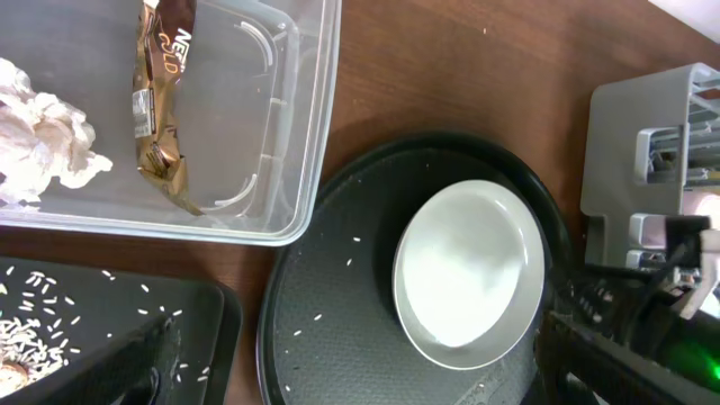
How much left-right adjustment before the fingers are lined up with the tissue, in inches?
7.1 inches to the left.
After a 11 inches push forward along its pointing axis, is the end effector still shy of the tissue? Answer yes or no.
No.
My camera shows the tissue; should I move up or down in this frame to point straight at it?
Up.
